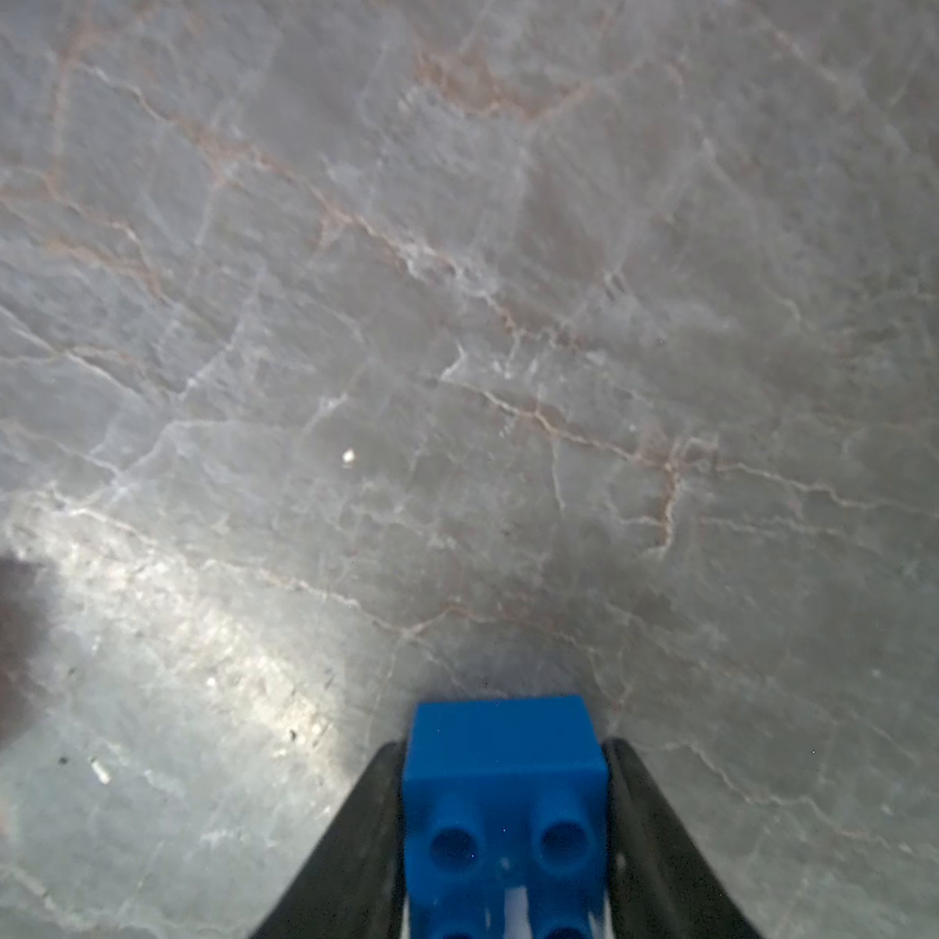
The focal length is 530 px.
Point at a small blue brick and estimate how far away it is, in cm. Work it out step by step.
Pixel: (505, 768)
Endpoints: (404, 817), (605, 817)
Apparent size = 605 − 404 = 201 px
Actual size ≈ 3.0 cm
Distance from the camera = focal length × actual size / apparent size = 530 × 3.0 / 201 = 7.9 cm
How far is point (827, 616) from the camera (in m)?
0.100
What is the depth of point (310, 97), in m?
0.084
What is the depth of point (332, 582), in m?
0.095
